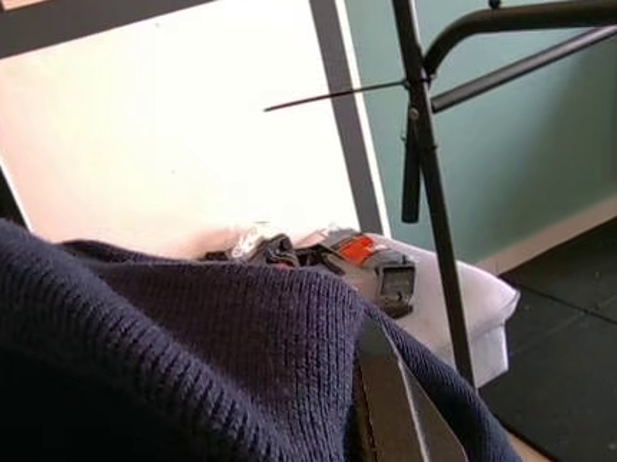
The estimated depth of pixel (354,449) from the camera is 7cm.
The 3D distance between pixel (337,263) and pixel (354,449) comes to 123cm.
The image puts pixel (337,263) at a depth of 130cm.
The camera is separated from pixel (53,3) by 110cm.
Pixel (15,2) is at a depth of 108cm.
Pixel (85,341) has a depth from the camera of 6cm.
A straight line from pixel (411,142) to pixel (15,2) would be 87cm long.
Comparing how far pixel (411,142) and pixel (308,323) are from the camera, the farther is pixel (411,142).
